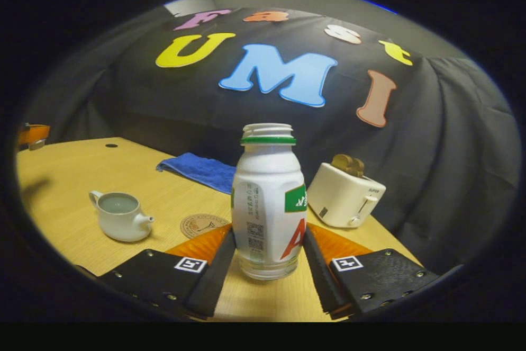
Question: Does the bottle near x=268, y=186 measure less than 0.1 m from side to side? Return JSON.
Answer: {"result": true}

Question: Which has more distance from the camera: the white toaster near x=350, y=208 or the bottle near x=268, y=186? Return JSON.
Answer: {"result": "white toaster"}

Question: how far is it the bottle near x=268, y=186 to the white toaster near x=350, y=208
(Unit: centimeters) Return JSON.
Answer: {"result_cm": 32.4}

